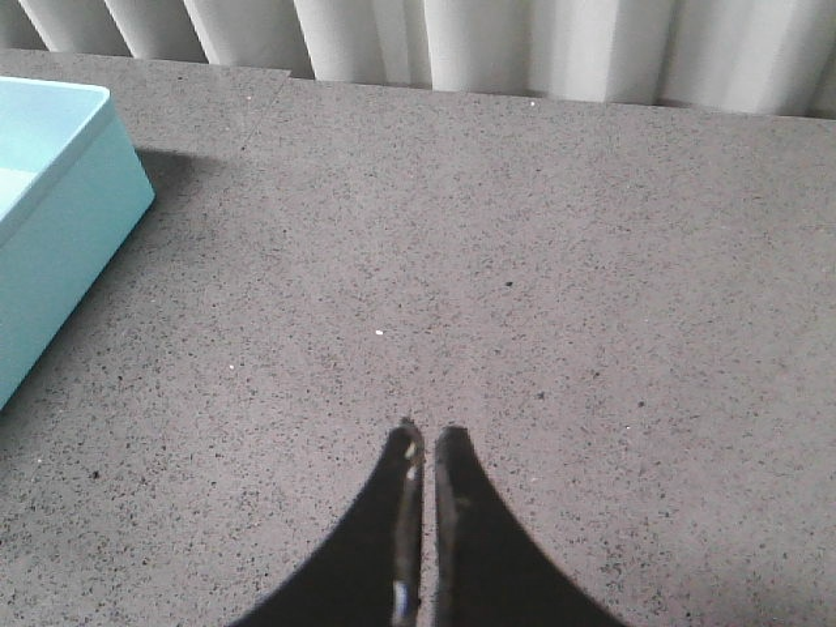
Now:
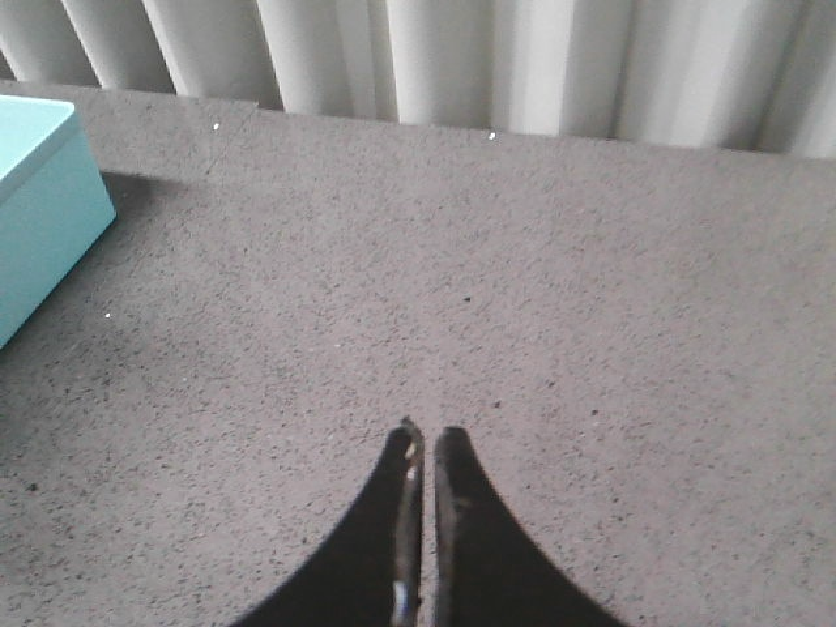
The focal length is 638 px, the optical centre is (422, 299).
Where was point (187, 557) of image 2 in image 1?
[244, 545]
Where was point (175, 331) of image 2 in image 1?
[220, 317]
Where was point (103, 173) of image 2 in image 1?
[140, 151]
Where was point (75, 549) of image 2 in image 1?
[139, 536]
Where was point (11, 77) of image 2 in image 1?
[42, 48]
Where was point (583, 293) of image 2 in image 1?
[629, 276]
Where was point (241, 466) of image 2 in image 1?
[290, 456]
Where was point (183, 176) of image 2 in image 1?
[219, 153]
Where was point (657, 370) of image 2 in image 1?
[706, 359]
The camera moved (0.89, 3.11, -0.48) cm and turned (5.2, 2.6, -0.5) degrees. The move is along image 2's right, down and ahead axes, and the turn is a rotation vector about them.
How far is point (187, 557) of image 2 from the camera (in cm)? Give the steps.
Same point in image 1: (244, 545)
Lens distortion: small
With the camera's turn undone = (244, 545) rotated by (-5.2, -2.6, 0.5) degrees = (202, 616)
Shift in y = 616 − 557 = 59 px
Pixels from centre = 616 − 299 = 317 px
Depth = (focal length × move down − pixels from centre × move ahead) / shift = (638 × 3.11 − 317 × (-0.48)) / 59 = (1984.18 − (-152.16)) / 59 = 2136.34 / 59 = 36.2 cm
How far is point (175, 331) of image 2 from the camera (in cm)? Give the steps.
Same point in image 1: (220, 317)
Lens distortion: small
With the camera's turn undone = (220, 317) rotated by (-5.2, -2.6, 0.5) degrees = (186, 374)
Shift in y = 374 − 331 = 43 px
Pixels from centre = 374 − 299 = 75 px
Depth = (focal length × move down − pixels from centre × move ahead) / shift = (638 × 3.11 − 75 × (-0.48)) / 43 = (1984.18 − (-36)) / 43 = 2020.18 / 43 = 47.0 cm
